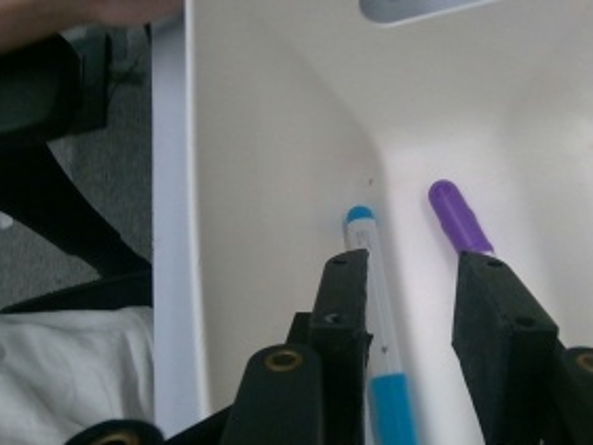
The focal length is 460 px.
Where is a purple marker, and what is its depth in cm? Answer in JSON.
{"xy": [458, 216], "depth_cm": 23.0}
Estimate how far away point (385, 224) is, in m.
0.243
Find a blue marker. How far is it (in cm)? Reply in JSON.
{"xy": [385, 357], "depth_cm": 21.2}
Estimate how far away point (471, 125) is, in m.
0.247
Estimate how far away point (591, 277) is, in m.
0.220
